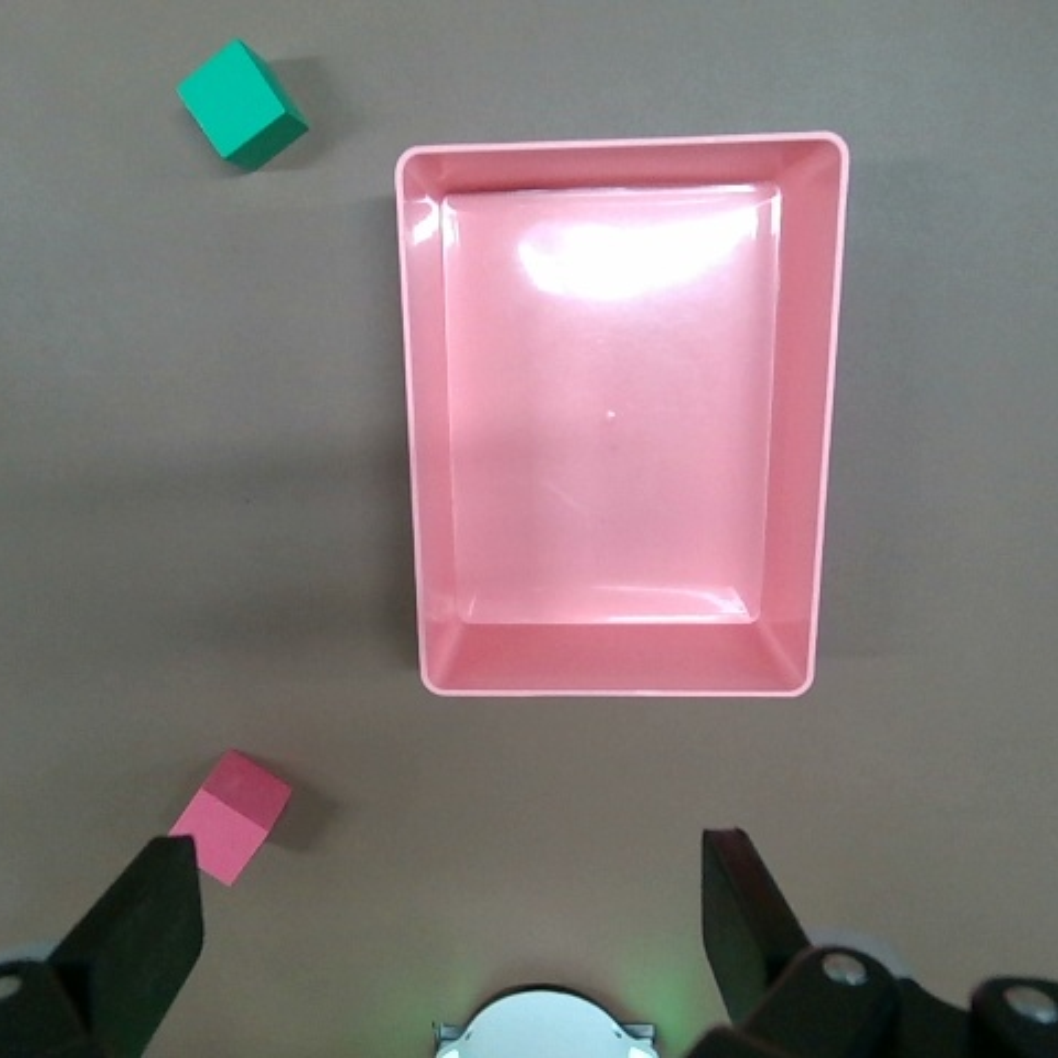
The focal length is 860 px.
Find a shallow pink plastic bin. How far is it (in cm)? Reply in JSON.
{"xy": [622, 303], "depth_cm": 56.4}
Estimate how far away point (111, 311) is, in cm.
58.9
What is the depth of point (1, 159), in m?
0.567
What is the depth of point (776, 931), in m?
0.115
